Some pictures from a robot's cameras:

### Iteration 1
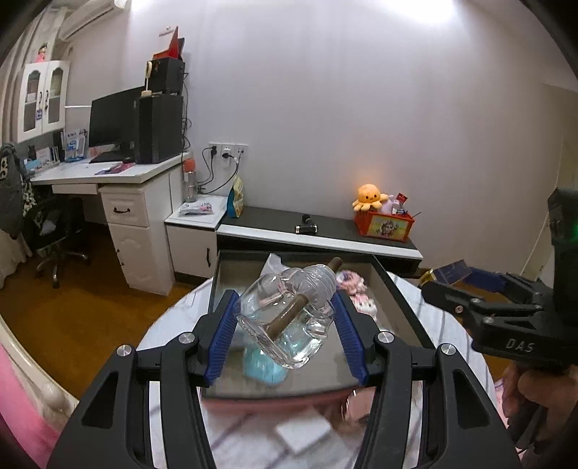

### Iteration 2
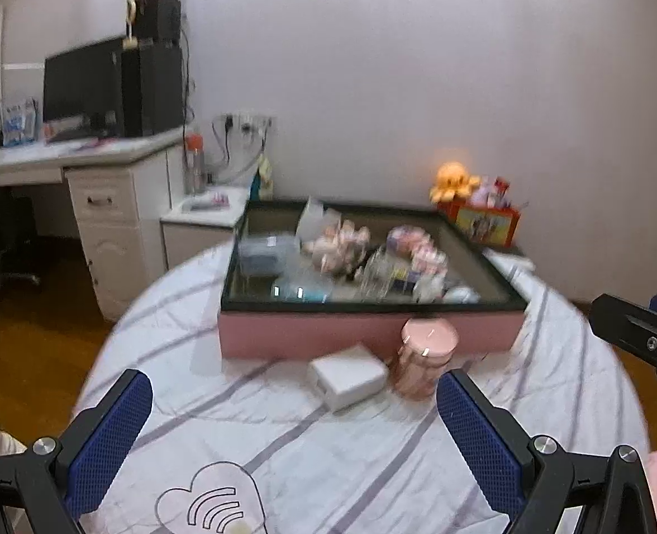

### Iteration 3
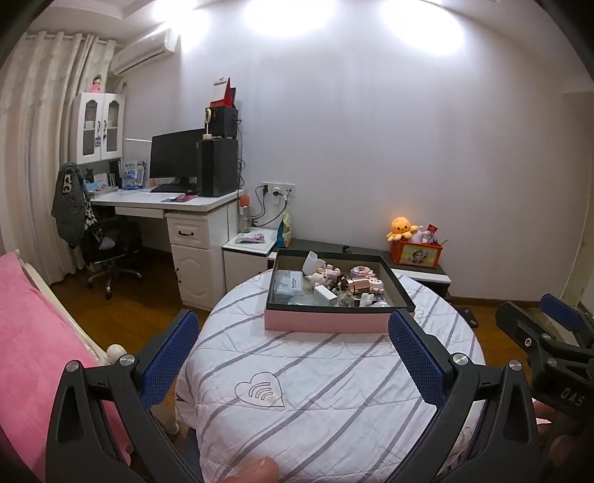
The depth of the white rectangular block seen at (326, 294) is 43.9 centimeters.
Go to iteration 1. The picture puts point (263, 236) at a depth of 112.2 centimeters.
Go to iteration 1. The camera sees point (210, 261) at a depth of 119.7 centimeters.
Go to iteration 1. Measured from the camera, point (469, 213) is 134.5 centimeters away.
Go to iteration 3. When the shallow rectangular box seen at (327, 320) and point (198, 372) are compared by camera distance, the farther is the shallow rectangular box seen at (327, 320).
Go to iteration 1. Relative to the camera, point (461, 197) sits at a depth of 129.1 centimeters.
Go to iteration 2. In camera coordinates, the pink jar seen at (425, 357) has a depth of 23.6 centimeters.
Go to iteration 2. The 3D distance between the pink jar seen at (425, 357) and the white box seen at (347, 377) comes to 5.9 centimeters.
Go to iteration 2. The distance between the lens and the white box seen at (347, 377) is 24.3 centimeters.
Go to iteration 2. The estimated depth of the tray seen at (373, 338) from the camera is 27.8 centimeters.
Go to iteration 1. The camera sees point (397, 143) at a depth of 116.9 centimeters.
